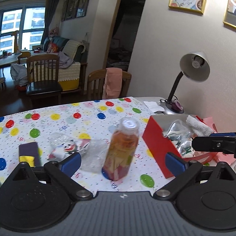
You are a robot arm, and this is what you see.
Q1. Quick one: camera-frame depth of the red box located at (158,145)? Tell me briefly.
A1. Looks like 441mm.

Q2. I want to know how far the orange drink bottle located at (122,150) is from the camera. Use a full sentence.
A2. The camera is 296mm from the orange drink bottle located at (122,150).

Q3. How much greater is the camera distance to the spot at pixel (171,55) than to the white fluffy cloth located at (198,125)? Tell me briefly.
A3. Roughly 390mm farther from the camera.

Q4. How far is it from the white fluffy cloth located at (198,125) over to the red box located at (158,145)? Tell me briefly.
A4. Just about 204mm.

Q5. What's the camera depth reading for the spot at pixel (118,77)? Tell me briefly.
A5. Estimated at 1195mm.

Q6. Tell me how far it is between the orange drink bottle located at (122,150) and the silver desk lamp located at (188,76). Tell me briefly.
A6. About 483mm, straight-line.

